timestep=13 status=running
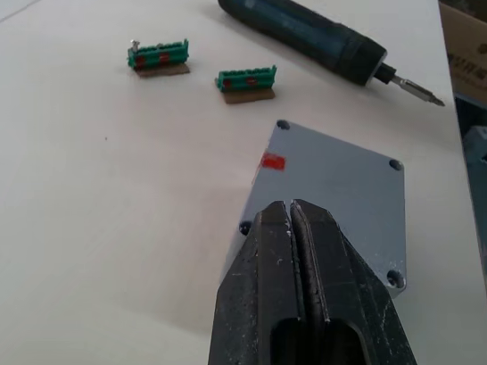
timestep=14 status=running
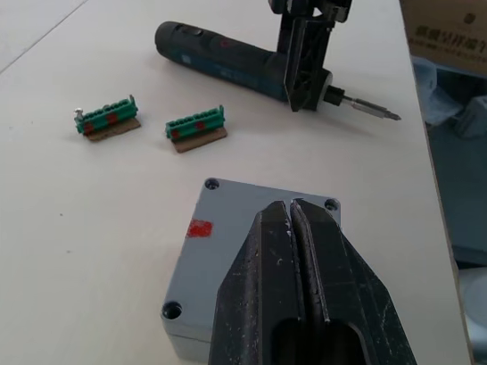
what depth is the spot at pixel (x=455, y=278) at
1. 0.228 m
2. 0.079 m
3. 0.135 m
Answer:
1. 0.228 m
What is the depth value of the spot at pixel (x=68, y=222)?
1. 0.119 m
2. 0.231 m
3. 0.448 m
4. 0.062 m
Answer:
2. 0.231 m
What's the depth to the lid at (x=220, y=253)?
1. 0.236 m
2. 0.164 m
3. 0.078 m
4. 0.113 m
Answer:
2. 0.164 m
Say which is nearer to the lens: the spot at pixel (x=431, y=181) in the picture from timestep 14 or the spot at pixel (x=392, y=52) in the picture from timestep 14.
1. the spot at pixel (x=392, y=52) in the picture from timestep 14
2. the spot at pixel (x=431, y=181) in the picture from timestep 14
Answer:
2. the spot at pixel (x=431, y=181) in the picture from timestep 14
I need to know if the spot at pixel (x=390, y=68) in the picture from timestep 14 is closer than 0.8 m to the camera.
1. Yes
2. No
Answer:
1. Yes
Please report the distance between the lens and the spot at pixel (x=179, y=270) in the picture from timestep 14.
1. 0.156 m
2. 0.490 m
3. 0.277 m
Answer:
1. 0.156 m
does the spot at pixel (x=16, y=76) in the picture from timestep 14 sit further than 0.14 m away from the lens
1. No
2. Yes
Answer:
2. Yes
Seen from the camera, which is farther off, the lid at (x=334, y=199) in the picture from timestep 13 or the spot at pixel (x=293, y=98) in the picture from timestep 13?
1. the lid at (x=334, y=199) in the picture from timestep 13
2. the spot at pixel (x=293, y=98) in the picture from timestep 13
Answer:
2. the spot at pixel (x=293, y=98) in the picture from timestep 13
